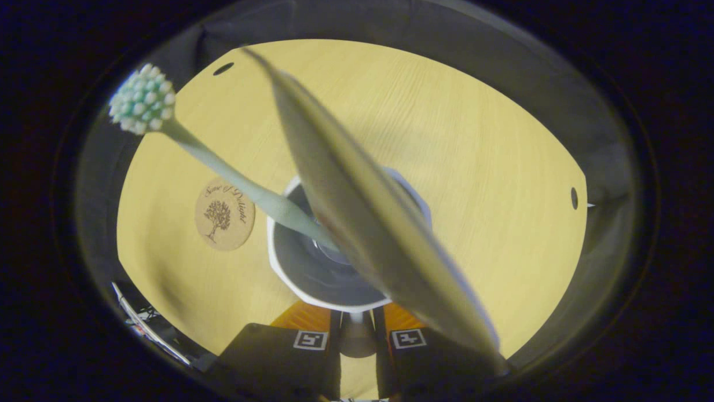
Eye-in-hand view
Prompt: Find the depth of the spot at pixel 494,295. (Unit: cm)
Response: Approximately 15.8 cm

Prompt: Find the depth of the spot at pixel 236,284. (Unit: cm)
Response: Approximately 15.9 cm

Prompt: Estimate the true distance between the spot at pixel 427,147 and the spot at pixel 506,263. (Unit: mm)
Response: Approximately 190 mm

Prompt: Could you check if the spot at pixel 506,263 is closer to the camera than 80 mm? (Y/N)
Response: N

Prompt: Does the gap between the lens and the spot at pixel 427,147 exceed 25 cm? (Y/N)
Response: N

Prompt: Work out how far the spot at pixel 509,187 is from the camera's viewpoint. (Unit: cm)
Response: Approximately 17.9 cm

